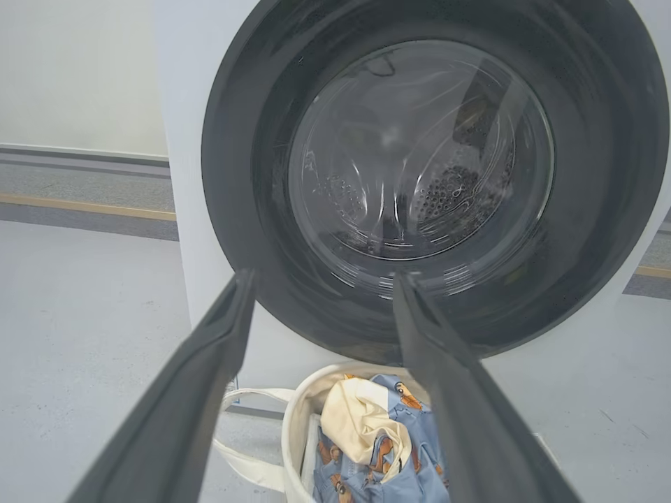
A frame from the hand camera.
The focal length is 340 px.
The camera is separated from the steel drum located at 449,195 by 43.6 cm.
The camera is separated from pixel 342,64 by 35.4 cm.
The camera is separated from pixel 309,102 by 37.7 cm.
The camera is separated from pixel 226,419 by 65.9 cm.
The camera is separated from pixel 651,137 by 31.4 cm.
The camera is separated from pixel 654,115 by 30.3 cm.
